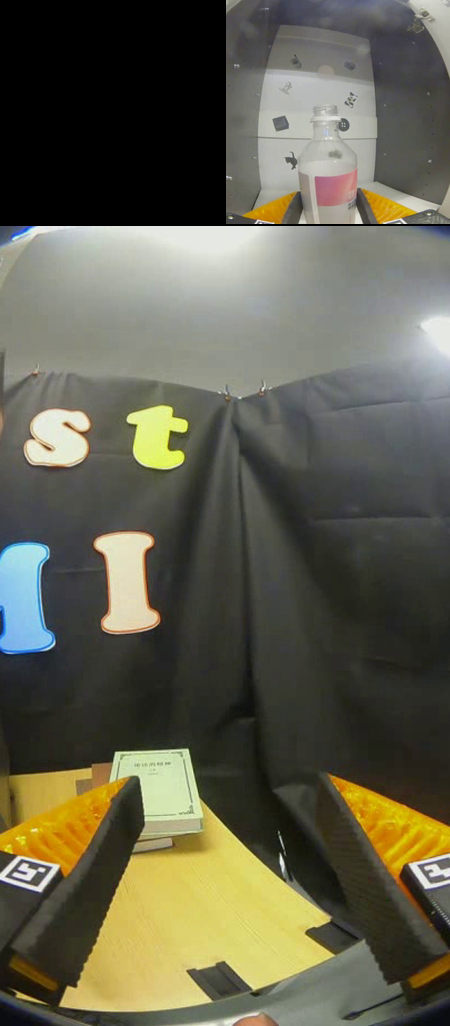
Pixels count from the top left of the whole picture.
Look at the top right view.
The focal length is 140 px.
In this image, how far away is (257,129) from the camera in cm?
32.0

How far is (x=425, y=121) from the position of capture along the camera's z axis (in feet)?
0.929

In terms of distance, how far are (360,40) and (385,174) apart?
1.945ft

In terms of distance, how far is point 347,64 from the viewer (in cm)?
48.2

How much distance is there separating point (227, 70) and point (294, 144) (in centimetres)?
27.8

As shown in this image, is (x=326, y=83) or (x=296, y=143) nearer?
(x=296, y=143)

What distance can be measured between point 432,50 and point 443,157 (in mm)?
274

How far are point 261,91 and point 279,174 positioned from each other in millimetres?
268

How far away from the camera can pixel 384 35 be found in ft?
1.429

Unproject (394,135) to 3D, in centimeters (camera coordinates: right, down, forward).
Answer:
(16.4, 7.3, 37.8)

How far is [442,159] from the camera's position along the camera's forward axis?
0.720 feet

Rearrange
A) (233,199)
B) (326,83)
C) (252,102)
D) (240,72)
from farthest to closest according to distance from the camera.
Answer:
(326,83), (252,102), (240,72), (233,199)

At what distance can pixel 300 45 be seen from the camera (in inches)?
17.23

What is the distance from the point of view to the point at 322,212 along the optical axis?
9.6cm

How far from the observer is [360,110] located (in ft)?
1.477

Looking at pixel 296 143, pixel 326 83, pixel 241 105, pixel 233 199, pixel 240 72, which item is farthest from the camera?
pixel 326 83

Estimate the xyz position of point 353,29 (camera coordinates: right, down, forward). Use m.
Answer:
(0.069, -0.376, 0.480)

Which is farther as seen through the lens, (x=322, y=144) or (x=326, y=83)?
(x=326, y=83)

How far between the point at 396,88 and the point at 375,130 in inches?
6.66

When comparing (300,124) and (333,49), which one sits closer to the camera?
(300,124)

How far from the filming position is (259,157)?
321mm

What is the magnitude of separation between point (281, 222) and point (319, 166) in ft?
0.198

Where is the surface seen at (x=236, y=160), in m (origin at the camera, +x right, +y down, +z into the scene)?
(-0.154, 0.083, 0.163)
